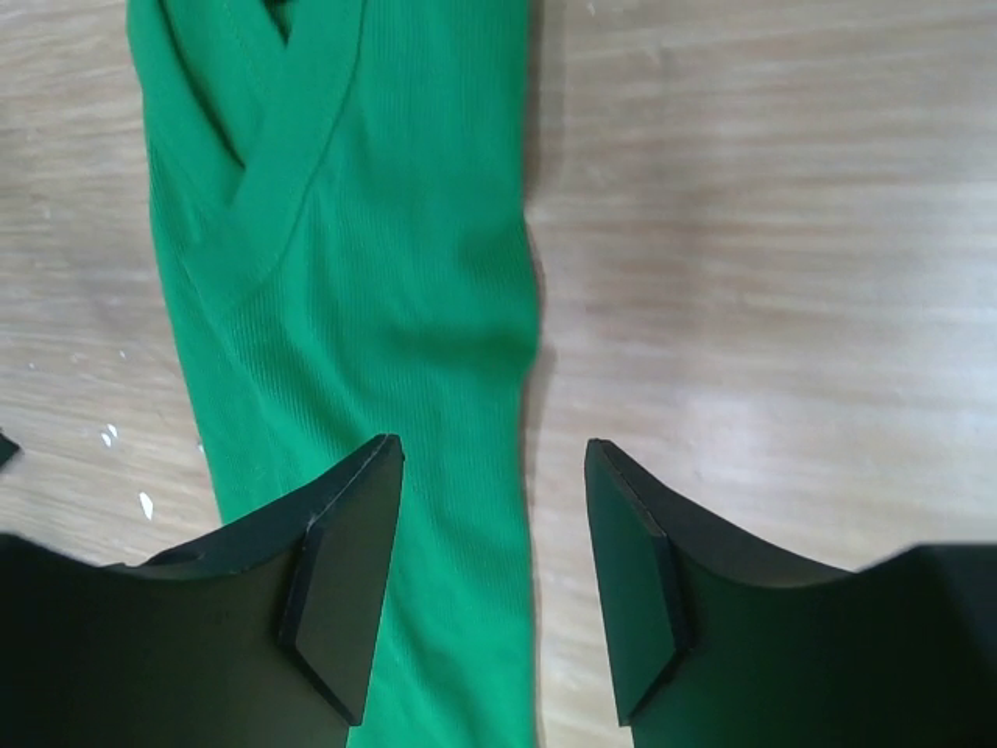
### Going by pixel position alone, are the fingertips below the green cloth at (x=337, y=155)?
Yes.

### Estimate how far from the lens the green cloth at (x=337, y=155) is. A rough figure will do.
Somewhere near 18 cm.

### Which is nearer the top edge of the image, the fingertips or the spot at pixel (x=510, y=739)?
The fingertips are nearer the top of the image than the spot at pixel (x=510, y=739).

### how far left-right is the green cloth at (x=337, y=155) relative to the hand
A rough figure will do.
Estimate: 5 cm left.

